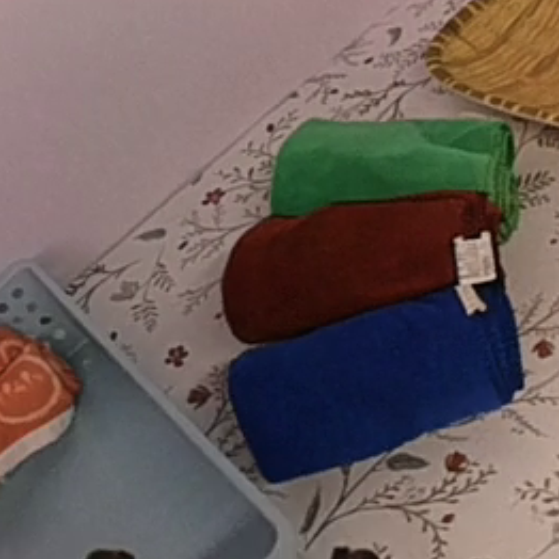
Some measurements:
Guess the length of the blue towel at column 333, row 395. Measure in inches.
5.5 inches
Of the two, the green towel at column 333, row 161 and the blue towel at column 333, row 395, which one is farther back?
the green towel
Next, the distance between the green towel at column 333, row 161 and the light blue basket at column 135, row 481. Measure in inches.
9.0 inches
